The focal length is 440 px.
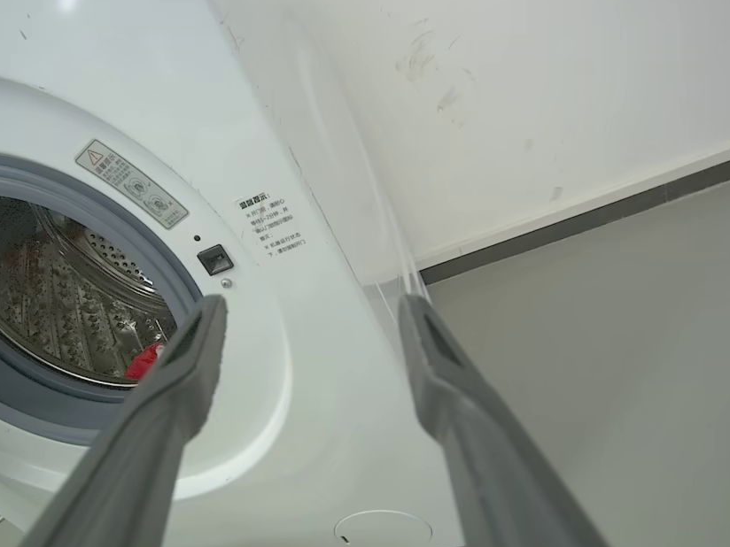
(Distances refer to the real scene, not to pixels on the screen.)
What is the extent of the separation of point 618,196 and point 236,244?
0.839 m

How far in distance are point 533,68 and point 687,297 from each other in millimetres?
451

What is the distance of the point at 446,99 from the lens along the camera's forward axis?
82.9cm

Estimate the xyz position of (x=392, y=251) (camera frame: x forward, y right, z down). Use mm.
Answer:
(610, 35, -30)

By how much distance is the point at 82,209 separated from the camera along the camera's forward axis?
12.23 inches

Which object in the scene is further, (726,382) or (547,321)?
(547,321)

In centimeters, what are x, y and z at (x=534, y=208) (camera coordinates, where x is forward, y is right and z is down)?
(94.0, 33.8, -13.2)

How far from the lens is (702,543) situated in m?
0.475

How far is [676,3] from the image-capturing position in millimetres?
759

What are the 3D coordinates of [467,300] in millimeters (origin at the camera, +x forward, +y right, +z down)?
(944, 208, 55)

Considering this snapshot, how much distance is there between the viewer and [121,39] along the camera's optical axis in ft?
0.780

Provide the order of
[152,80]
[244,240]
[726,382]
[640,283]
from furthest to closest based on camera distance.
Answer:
[640,283]
[726,382]
[244,240]
[152,80]

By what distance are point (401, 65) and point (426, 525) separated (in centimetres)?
71.8

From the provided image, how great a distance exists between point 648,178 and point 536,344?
408mm

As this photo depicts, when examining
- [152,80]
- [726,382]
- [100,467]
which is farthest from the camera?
[726,382]

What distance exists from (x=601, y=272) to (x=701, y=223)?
191 mm

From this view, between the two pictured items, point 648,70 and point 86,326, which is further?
point 648,70

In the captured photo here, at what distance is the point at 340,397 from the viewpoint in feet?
1.290

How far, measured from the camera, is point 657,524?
19.86 inches

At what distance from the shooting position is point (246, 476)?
458 millimetres

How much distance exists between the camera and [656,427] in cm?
59.3

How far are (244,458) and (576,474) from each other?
1.376 ft

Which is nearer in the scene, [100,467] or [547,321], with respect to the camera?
[100,467]
